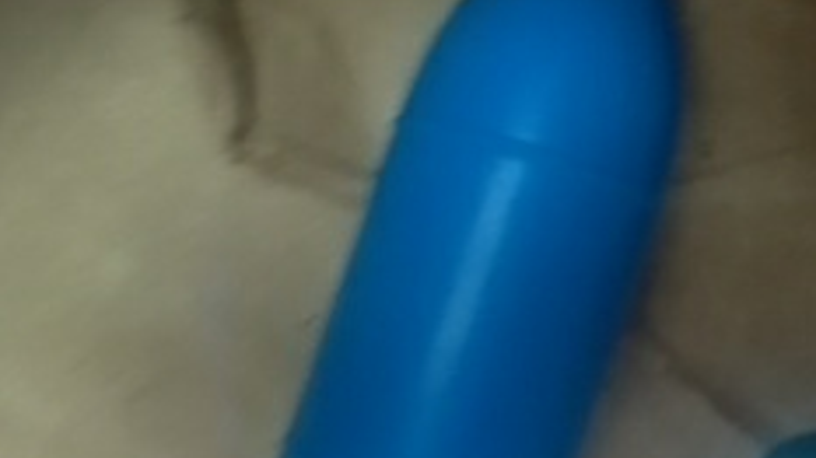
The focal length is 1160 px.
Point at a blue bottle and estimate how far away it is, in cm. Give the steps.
Location: (506, 242)
Edges: (392, 147), (653, 237)
Apparent size = sqrt((653 - 392)^2 + (237 - 147)^2) = 276 px
True size: about 3.1 cm
Distance from the camera = focal length * true size / apparent size = 1160 * 3.1 / 276 = 13.0 cm
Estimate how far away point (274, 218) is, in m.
0.162
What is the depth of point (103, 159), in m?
0.165
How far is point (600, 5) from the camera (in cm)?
13.0
